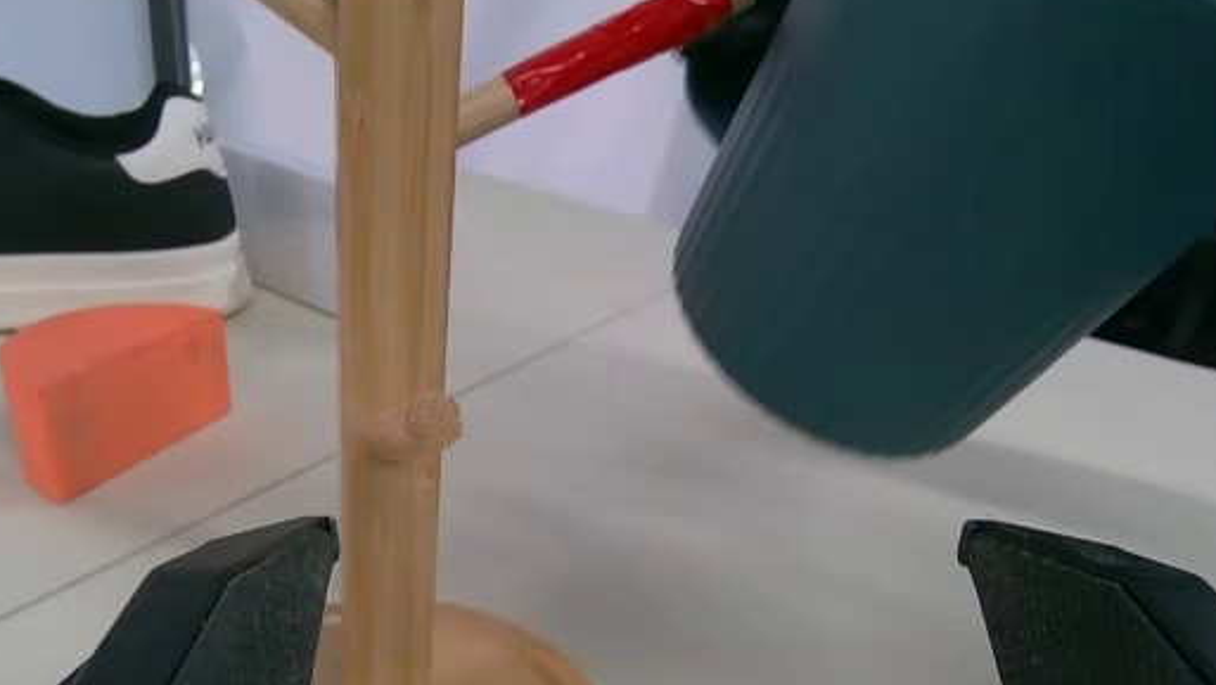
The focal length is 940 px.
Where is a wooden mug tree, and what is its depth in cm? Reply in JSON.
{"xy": [399, 387], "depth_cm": 18.2}
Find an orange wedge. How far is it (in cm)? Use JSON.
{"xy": [112, 397], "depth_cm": 35.6}
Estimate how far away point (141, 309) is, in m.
0.389
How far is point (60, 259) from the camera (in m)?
0.446
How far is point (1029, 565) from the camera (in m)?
0.091
